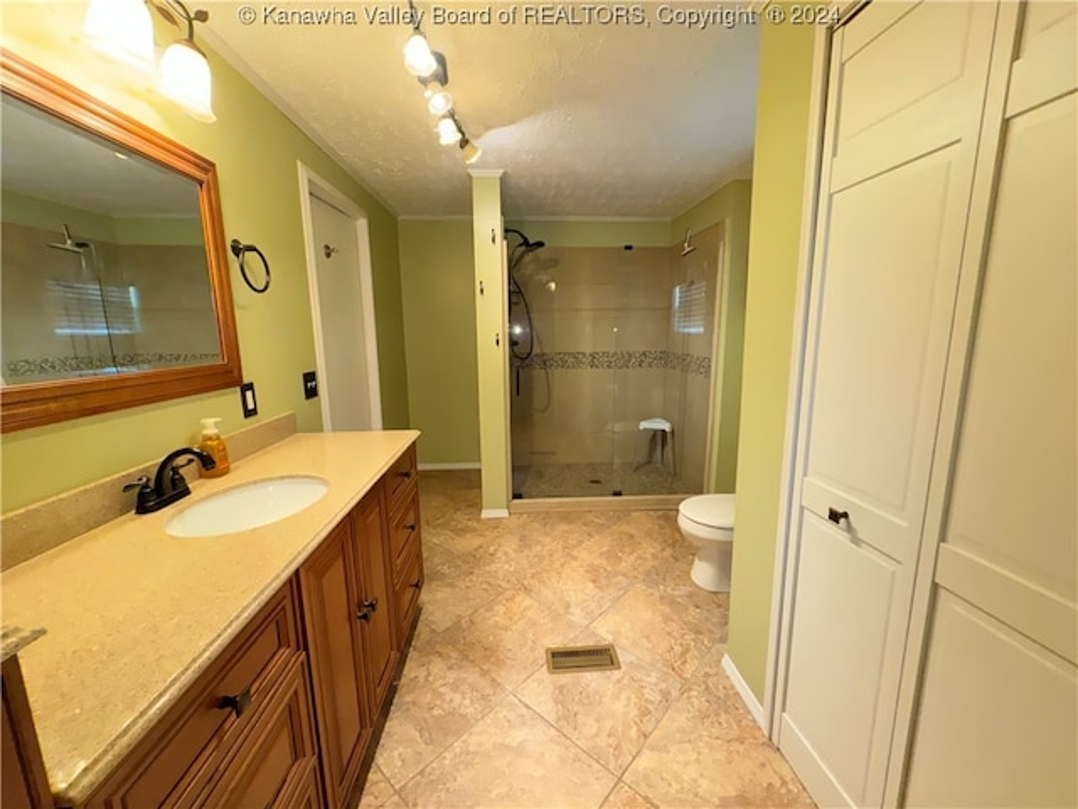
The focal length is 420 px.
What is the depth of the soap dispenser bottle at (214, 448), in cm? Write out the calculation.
Edges: (209, 417), (216, 477)
True size ≈ 19.0 cm
Size in the image = √((216 − 209)² + (477 − 417)²) = 60 px
Depth = focal length × true size ÷ size in the image = 420 × 19.0 ÷ 60 = 133.0 cm
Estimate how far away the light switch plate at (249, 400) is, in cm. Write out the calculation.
Edges: (246, 382), (251, 417)
True size ≈ 13.4 cm
Size in the image = √((251 − 246)² + (417 − 382)²) = 35 px
Depth = focal length × true size ÷ size in the image = 420 × 13.4 ÷ 35 = 160.8 cm
